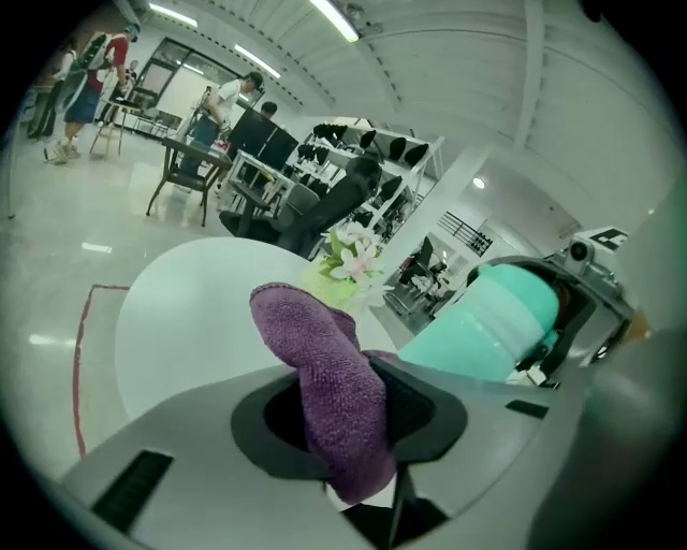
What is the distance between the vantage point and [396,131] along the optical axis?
471.3 centimetres

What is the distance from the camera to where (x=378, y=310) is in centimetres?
190.0

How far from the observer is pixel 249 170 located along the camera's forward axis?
1810 mm

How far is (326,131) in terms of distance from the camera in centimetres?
182.9

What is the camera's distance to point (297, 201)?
1167 mm

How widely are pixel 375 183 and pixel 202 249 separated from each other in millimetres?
808

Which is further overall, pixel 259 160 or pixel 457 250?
pixel 457 250

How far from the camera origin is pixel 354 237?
33.0cm

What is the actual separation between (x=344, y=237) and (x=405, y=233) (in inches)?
60.67

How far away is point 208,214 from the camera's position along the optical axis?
1.41m

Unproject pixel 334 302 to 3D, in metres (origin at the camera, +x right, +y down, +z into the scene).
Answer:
(-0.020, 0.045, 0.281)

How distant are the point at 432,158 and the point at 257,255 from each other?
1816mm

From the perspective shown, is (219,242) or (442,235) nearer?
(219,242)

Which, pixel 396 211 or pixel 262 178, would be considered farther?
pixel 262 178

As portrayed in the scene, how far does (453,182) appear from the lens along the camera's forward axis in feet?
4.71

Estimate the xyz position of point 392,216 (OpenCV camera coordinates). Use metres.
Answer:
(0.431, -0.559, 1.423)

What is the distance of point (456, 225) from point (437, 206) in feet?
19.02
